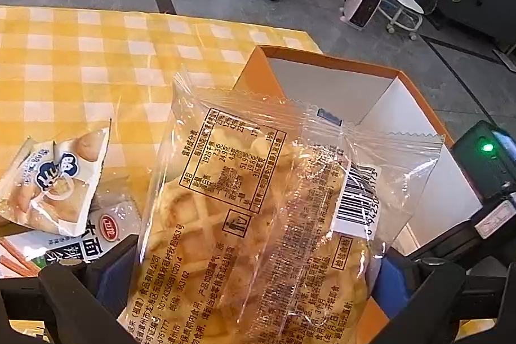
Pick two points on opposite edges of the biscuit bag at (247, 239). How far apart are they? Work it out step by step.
Physical size ≈ 7.4 cm
Opposite edges: (144, 215), (377, 270)
Size in pixels = √((377 − 144)² + (270 − 215)²) = 239 px
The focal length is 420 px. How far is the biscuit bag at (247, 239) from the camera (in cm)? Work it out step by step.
Depth = focal length × physical size / size in pixels = 420 × 7.4 / 239 = 13.0 cm
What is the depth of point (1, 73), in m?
0.373
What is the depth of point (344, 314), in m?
0.120
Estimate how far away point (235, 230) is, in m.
0.124
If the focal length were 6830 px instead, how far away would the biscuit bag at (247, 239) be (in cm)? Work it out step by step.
Depth = focal length × physical size / size in pixels = 6830 × 7.4 / 239 = 211.5 cm
